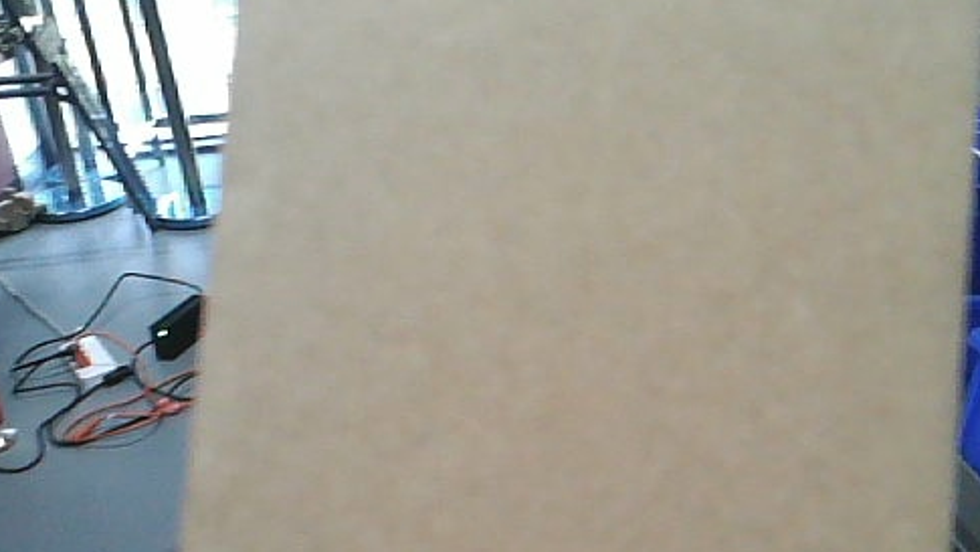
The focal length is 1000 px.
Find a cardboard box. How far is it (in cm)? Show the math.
Pixel: (578, 338)
Opposite edges: (212, 314), (958, 361)
Size in pixels = √((958 - 212)² + (361 - 314)²) = 747 px
Real size ≈ 5.2 cm
Distance from the camera = focal length × real size / size in pixels = 1000 × 5.2 / 747 = 7.0 cm
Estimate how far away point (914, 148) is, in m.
0.070
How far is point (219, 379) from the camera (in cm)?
7.1
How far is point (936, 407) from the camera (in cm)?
7.1
